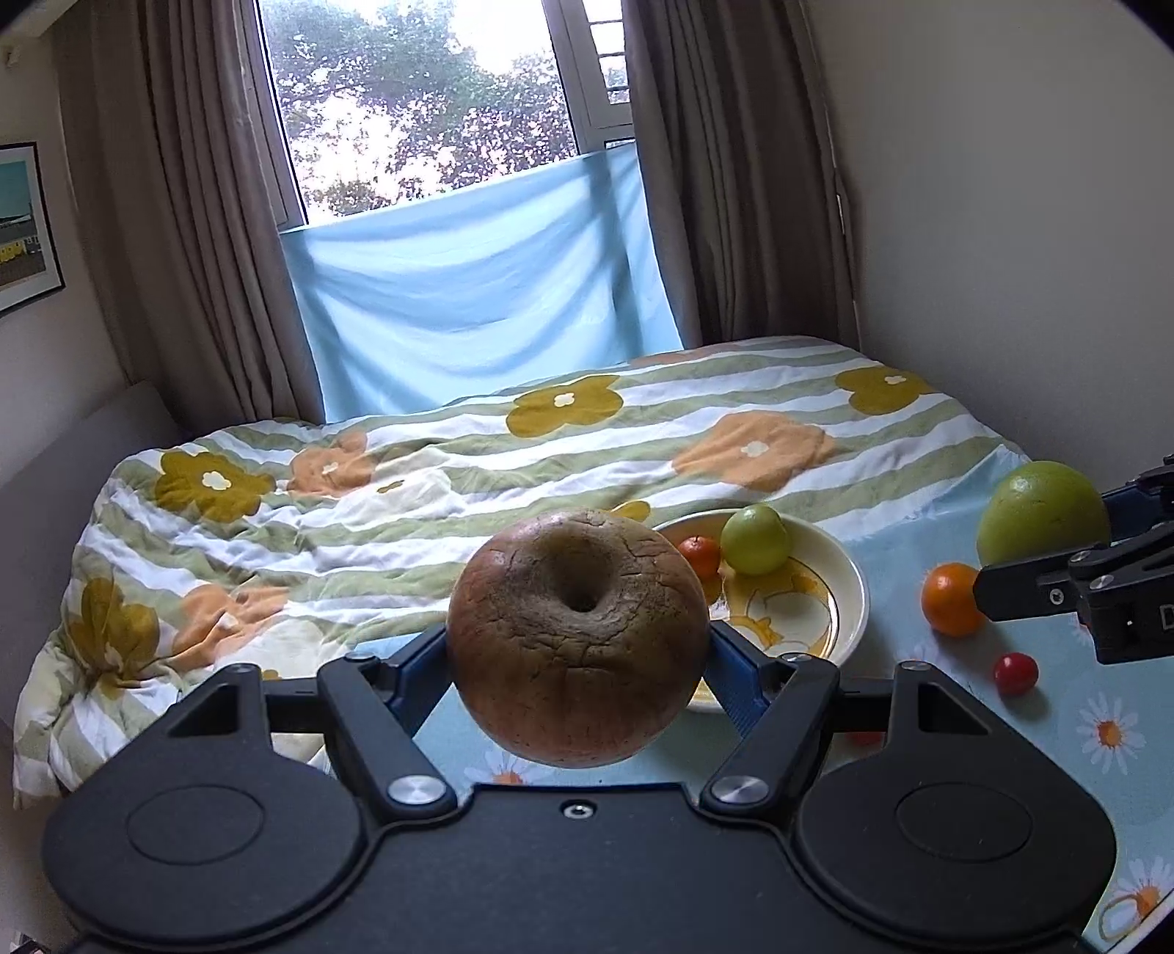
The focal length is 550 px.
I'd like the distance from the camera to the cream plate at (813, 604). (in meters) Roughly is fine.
The cream plate at (813, 604) sits about 0.38 m away.
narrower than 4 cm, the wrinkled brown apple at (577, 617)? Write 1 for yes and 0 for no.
0
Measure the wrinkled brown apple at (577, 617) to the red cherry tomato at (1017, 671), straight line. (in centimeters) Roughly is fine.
Roughly 33 cm.
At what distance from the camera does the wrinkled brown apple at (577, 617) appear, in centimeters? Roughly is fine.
Estimated at 12 cm.
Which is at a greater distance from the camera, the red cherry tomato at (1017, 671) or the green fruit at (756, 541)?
The green fruit is the farther one.
